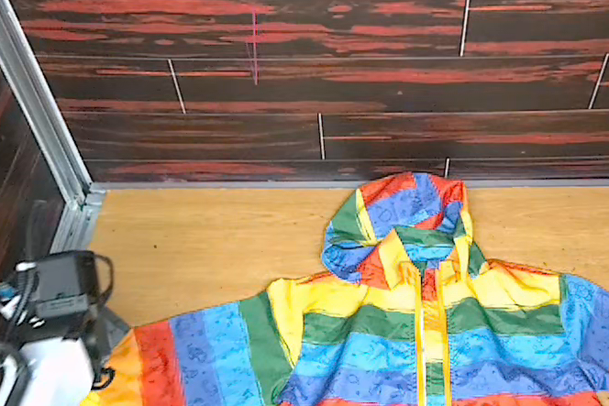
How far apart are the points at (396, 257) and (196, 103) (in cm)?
41.4
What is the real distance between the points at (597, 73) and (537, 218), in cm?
25.8
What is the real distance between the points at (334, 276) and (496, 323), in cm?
26.6
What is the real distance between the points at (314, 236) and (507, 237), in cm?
33.1
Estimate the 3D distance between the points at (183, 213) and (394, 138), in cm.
39.9
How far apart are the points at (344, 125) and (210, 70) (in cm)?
23.6
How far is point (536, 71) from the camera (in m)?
1.063
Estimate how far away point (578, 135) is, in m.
1.178
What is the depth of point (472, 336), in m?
1.008
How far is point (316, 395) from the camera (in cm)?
95.6
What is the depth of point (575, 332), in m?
1.009
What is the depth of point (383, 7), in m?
0.976
